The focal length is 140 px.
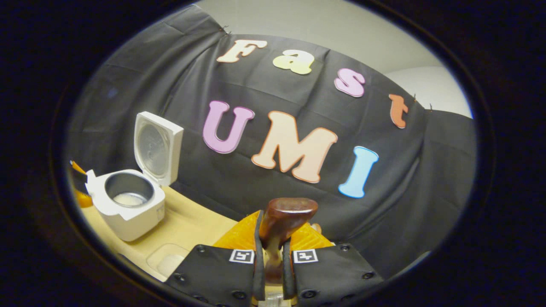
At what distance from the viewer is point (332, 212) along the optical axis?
2.045 ft

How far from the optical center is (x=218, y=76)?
1.990 feet

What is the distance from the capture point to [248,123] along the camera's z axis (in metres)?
0.64

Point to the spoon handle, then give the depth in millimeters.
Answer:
[283, 217], 65 millimeters

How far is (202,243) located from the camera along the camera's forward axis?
35.6cm

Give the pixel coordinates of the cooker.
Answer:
[128,202]

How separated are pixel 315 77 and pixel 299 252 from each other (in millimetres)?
810

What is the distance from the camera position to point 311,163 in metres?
0.64

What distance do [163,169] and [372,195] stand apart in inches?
38.53

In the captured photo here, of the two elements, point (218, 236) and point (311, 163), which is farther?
point (311, 163)

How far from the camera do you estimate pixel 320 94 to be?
2.019ft

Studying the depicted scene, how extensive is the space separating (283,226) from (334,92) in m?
0.78

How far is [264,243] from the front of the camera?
79 millimetres

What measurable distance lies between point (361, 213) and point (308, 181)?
1.365ft

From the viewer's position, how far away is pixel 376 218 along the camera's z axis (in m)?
0.59

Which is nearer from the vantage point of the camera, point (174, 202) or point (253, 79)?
point (174, 202)

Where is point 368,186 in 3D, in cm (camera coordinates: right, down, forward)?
(53.9, 19.0, 61.0)

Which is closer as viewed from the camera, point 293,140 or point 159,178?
point 159,178

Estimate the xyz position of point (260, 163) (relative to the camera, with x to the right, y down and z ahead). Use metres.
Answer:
(-0.059, 0.035, 0.651)
